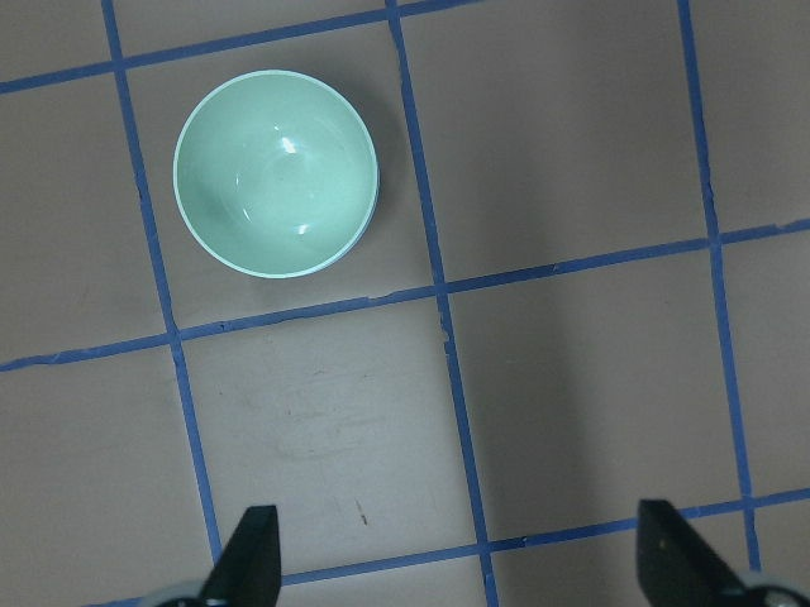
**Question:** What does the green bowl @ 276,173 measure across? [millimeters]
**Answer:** ~151 millimeters

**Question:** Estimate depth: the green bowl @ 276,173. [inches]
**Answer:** ~19.6 inches

